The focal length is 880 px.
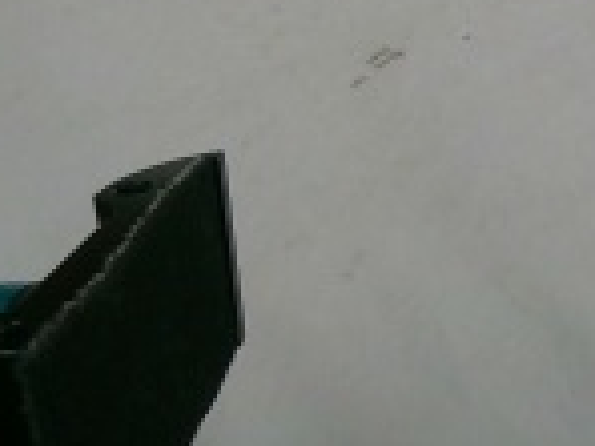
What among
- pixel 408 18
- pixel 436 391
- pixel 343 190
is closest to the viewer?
pixel 436 391

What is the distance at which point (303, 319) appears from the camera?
0.573ft

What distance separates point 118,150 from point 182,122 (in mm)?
15

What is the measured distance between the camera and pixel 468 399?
156 mm

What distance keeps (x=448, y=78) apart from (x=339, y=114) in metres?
0.03

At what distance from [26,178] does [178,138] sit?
0.113ft

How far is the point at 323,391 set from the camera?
0.541 ft

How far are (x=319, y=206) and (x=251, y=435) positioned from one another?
50mm

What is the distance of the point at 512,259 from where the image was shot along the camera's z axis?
17.0 cm

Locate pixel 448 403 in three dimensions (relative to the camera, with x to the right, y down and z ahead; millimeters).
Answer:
(27, 32, 157)

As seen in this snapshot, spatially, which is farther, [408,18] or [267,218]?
[408,18]

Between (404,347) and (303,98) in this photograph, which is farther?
(303,98)

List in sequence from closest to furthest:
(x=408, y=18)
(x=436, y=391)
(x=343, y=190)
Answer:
(x=436, y=391)
(x=343, y=190)
(x=408, y=18)

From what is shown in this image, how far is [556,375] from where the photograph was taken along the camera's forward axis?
0.15m

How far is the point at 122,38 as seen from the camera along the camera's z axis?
23.5cm

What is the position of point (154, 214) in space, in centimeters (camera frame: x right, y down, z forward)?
(-1.3, -0.1, 8.9)

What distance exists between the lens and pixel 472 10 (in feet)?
0.70

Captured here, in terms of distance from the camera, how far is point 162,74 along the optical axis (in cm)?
22.4

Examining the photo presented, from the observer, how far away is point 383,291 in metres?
0.17

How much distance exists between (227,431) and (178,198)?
0.270ft

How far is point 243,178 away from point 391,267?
0.138ft

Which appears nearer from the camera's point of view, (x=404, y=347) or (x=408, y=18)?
(x=404, y=347)

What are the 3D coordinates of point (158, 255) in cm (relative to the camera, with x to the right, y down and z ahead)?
(-1.3, 0.3, 8.9)
